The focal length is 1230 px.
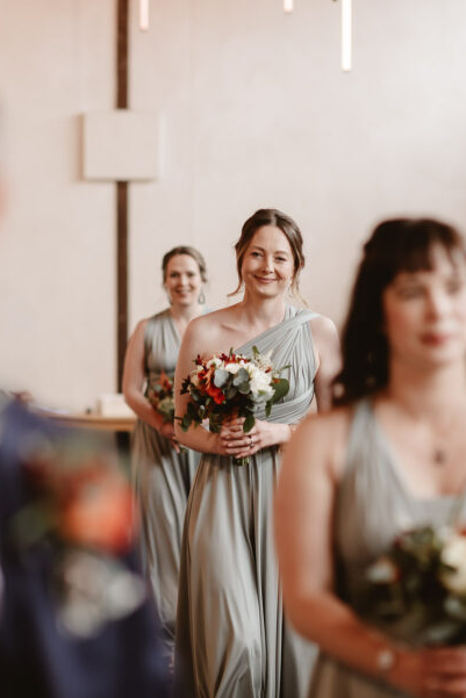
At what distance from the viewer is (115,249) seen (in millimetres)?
10398

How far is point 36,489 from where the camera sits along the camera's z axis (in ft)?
3.83

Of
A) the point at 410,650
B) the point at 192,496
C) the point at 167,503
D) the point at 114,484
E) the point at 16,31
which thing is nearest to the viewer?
the point at 114,484

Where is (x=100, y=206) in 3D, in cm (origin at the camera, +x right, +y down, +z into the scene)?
(-112, -121, 1037)

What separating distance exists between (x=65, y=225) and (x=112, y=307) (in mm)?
796

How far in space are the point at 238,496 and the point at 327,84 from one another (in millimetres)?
6596

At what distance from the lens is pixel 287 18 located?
1033cm

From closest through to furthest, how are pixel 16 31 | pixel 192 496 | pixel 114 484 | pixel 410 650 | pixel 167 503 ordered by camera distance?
pixel 114 484, pixel 410 650, pixel 192 496, pixel 167 503, pixel 16 31

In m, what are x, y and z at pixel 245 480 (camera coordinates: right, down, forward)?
(0.05, 0.47, 4.47)

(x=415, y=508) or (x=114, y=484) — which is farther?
(x=415, y=508)

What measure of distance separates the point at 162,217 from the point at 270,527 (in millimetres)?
6337

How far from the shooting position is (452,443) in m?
2.23

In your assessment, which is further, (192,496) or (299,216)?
(299,216)

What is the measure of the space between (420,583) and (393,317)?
0.48 meters

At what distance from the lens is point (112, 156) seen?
10.3 m

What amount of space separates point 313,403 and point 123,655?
351 cm

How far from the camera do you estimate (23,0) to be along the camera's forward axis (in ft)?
33.7

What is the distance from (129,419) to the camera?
9.38m

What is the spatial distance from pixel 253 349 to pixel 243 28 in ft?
21.0

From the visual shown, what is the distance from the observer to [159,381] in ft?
22.0

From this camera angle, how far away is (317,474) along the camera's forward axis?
2.19m

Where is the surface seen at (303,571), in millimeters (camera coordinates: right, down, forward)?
(124, 387, 2170)

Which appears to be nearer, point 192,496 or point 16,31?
point 192,496
